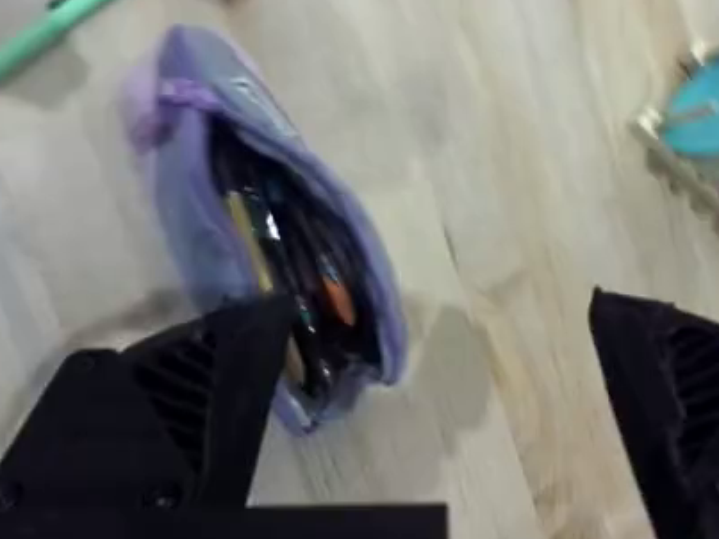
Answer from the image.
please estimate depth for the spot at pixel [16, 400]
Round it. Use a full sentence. The distance between the lens and the spot at pixel [16, 400] is 0.37 m.
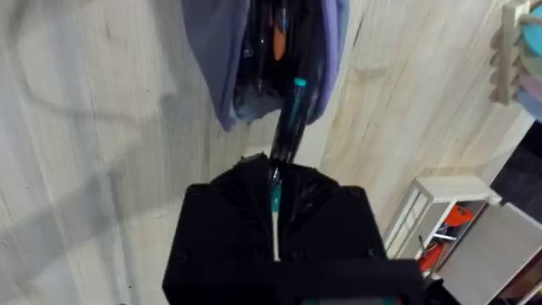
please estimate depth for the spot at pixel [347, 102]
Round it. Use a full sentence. The distance between the lens and the spot at pixel [347, 102] is 0.33 m.
